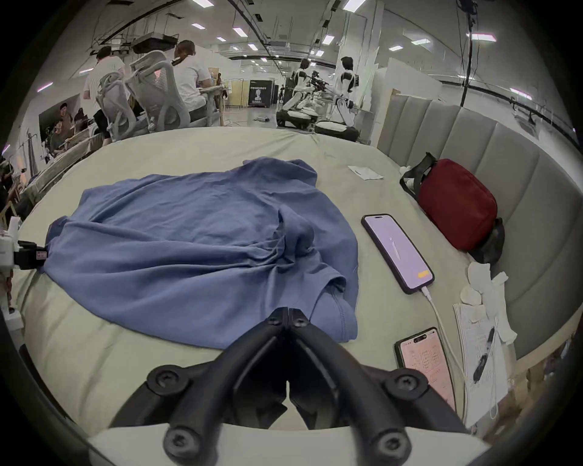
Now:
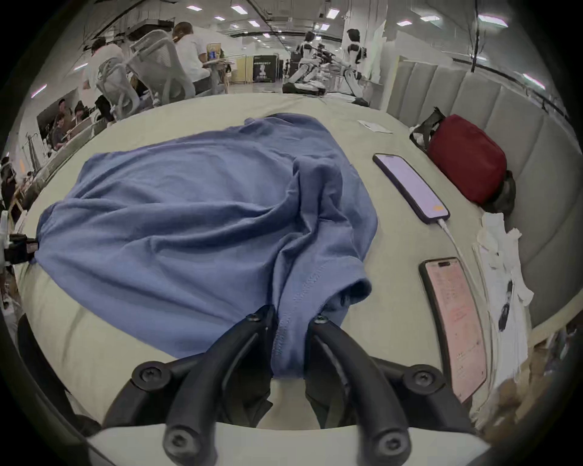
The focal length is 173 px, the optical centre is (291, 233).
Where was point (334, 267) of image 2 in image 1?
hidden
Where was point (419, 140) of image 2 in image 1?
[409, 183]
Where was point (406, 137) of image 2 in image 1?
[396, 182]
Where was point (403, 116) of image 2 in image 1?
[394, 151]
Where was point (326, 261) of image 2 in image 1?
hidden
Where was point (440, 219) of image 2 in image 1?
[423, 287]
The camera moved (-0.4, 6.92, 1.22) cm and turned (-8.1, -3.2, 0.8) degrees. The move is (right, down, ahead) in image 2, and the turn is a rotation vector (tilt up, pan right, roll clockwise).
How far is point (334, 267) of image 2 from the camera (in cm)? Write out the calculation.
In image 1: hidden, so can't triangulate
Depth ≈ 10.9 cm
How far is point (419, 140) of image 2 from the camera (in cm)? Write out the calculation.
In image 1: (409, 183)
Lens distortion: too large to triangulate
Depth ≈ 36.7 cm
